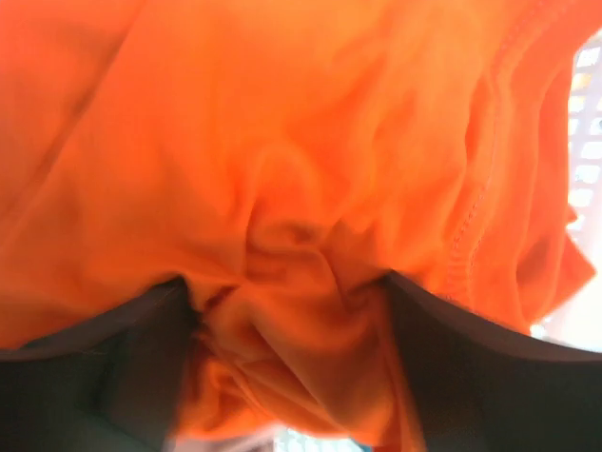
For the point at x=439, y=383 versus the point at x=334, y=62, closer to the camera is the point at x=439, y=383.
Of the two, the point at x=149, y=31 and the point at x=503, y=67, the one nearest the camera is the point at x=149, y=31.
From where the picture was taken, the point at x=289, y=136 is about 11.9 centimetres away.
